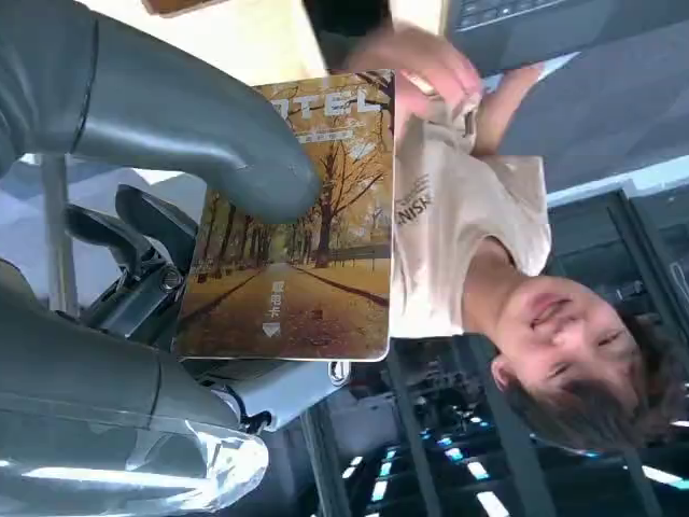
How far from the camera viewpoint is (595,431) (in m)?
0.58

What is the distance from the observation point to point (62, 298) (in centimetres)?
132.1

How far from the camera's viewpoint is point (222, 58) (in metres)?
0.47

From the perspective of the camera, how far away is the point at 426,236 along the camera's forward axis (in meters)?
0.76

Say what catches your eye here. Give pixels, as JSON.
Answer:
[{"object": "hotel key card", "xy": [307, 285]}]
